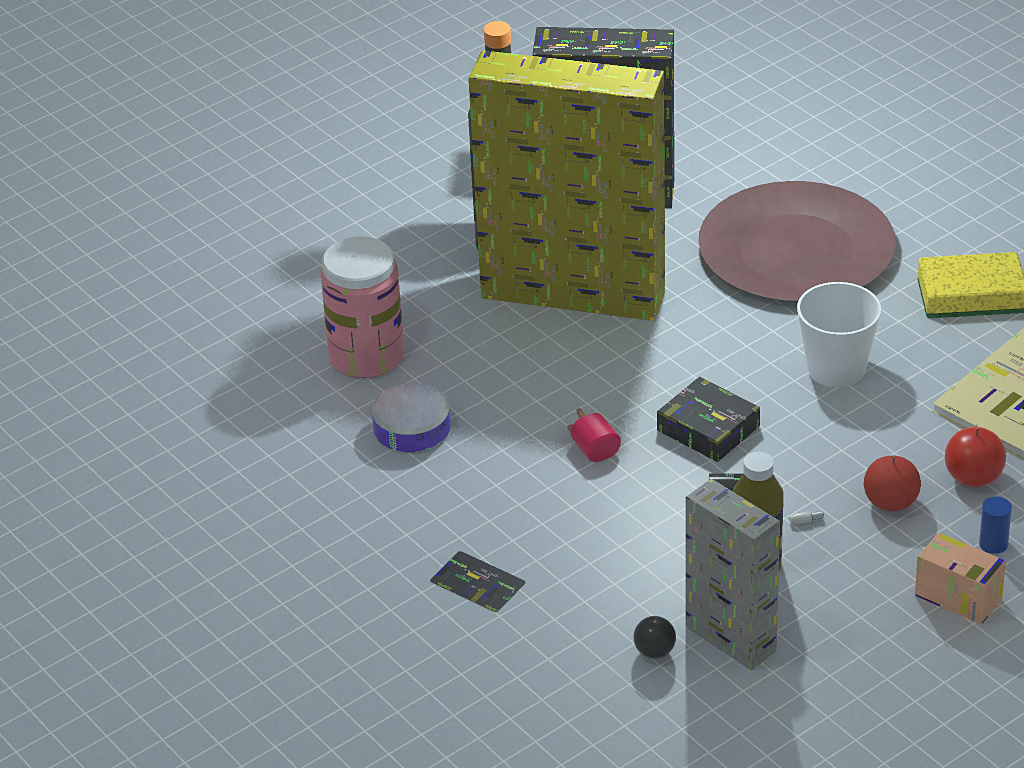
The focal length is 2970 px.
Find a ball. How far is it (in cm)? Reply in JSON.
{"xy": [654, 637], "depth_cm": 295.1}
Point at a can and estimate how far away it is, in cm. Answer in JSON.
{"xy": [411, 417], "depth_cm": 322.3}
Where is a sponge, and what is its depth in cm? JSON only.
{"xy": [971, 285], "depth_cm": 336.4}
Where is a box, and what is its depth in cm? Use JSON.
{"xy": [731, 573], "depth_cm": 290.2}
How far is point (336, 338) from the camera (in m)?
3.301
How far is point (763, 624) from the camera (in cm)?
293.5
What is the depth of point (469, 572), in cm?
308.4
